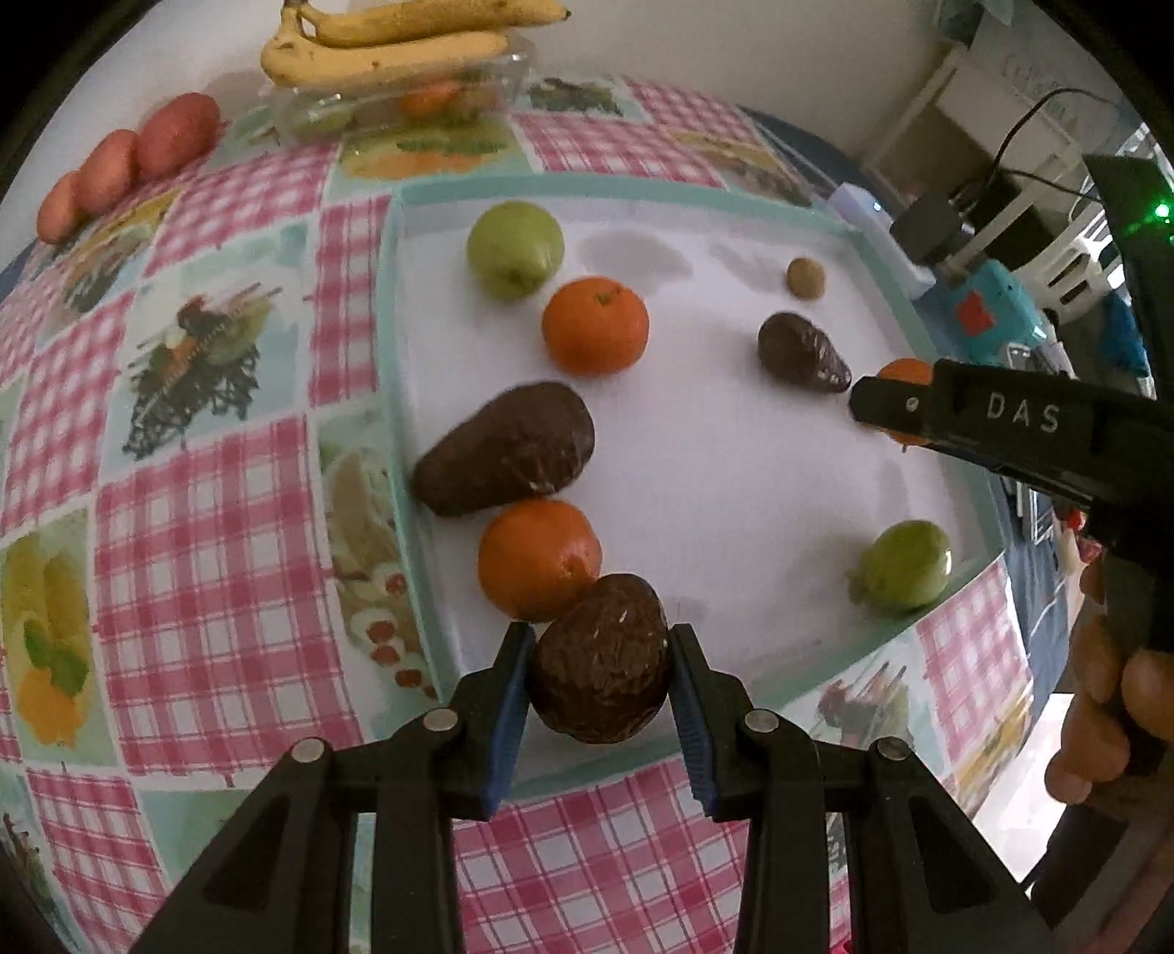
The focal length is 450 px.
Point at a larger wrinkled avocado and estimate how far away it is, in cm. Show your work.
Pixel: (532, 439)
Opposite edges: (414, 468), (593, 427)
Size in pixels = sqrt((593 - 414)^2 + (468 - 427)^2) = 184 px
Actual size ≈ 5.5 cm
Distance = focal length * actual size / size in pixels = 450 * 5.5 / 184 = 13.5 cm
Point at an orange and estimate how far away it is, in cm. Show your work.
Pixel: (540, 555)
Opposite edges: (493, 602), (582, 513)
Size in pixels = sqrt((582 - 493)^2 + (602 - 513)^2) = 126 px
Actual size ≈ 3.5 cm
Distance = focal length * actual size / size in pixels = 450 * 3.5 / 126 = 12.5 cm
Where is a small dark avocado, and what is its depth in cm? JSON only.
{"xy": [596, 680], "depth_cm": 9.7}
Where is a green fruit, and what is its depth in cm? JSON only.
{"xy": [515, 243], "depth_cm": 13.8}
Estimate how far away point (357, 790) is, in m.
0.060
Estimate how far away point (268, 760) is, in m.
0.105
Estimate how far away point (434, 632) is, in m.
0.116
